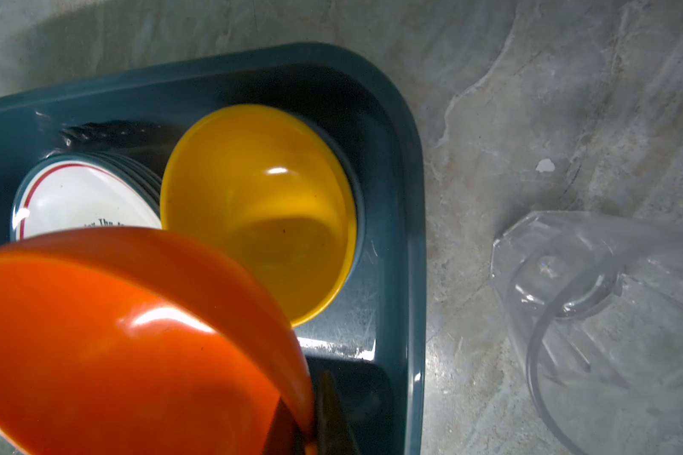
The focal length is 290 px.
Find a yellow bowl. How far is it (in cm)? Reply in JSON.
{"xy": [255, 190], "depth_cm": 17.4}
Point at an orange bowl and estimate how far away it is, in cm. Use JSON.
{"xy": [119, 348], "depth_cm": 11.7}
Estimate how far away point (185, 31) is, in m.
0.207
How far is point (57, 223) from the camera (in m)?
0.243
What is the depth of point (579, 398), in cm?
18.0
